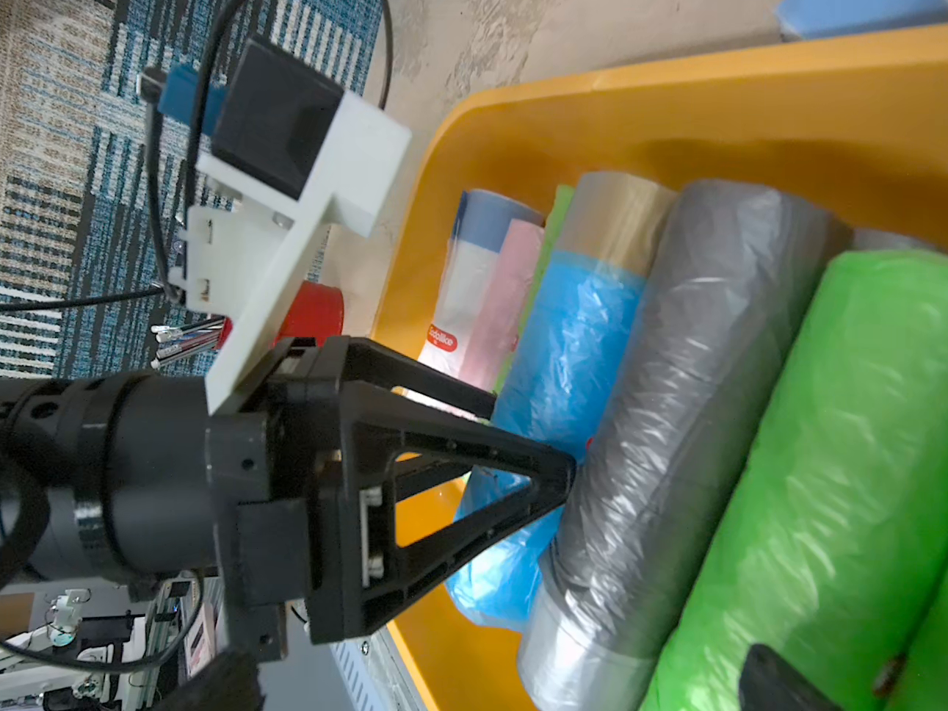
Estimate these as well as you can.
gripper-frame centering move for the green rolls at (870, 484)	right by 73 millimetres; up by 28 millimetres
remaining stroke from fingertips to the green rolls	17 millimetres
